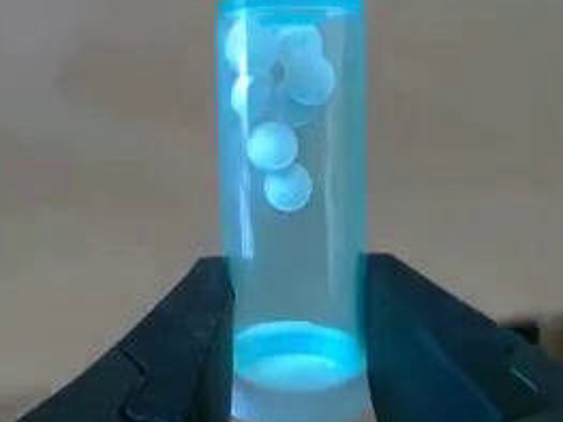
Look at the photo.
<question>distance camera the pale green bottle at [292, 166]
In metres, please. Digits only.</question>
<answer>0.096</answer>
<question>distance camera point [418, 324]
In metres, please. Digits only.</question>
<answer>0.083</answer>
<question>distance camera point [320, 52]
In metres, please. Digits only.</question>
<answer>0.094</answer>
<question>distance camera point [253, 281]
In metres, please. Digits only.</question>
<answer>0.098</answer>
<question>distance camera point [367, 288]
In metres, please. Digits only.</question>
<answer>0.101</answer>
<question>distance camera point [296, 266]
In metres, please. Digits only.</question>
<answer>0.097</answer>
